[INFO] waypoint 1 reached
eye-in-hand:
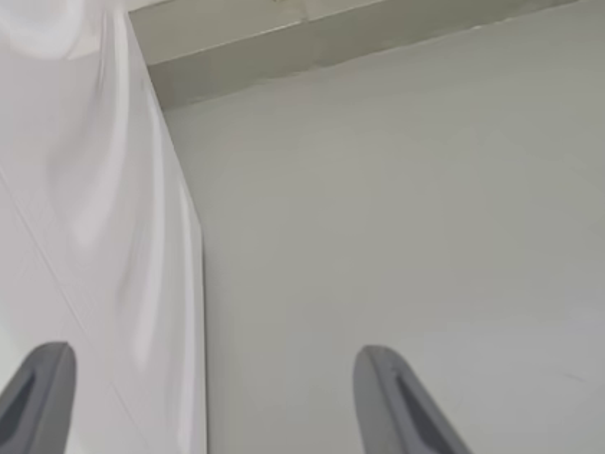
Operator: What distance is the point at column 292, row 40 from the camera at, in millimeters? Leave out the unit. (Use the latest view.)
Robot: 1066
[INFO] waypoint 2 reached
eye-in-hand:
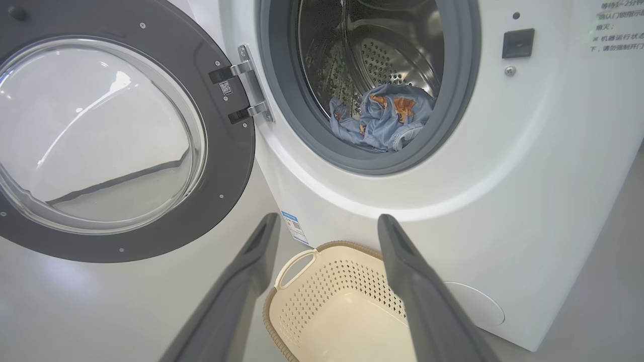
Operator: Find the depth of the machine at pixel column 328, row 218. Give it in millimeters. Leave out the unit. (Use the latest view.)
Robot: 552
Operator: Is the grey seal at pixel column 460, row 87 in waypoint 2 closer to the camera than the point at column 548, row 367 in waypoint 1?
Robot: yes
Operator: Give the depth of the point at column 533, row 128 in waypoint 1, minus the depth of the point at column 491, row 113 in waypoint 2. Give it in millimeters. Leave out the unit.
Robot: 614
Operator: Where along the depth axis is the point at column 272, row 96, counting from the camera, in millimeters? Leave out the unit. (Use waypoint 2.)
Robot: 470
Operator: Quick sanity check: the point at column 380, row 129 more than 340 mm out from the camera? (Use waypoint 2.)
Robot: yes
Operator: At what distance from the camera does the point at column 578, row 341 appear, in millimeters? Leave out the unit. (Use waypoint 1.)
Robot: 606
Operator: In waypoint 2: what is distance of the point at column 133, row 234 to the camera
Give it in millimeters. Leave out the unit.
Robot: 460
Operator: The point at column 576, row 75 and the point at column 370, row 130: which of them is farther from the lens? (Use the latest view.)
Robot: point at column 370, row 130
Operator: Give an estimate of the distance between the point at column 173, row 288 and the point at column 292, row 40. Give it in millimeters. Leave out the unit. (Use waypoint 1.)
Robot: 592
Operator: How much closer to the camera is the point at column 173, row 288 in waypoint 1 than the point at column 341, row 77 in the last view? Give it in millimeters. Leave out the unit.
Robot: 117
